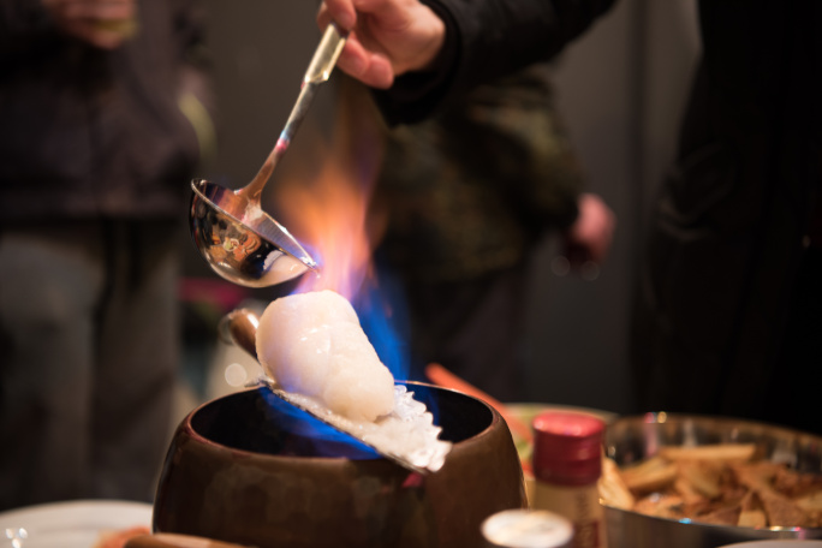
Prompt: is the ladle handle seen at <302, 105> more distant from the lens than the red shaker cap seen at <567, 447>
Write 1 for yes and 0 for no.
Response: 1

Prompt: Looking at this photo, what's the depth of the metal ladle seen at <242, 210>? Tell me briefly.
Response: The camera is 816 mm from the metal ladle seen at <242, 210>.

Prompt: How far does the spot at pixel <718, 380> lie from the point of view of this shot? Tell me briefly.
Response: Estimated at 960 mm.

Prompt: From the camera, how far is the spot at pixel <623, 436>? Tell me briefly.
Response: I'd say 868 mm.

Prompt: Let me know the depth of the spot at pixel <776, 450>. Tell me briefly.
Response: The camera is 849 mm from the spot at pixel <776, 450>.

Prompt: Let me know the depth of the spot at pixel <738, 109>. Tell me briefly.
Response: 918 mm, roughly.

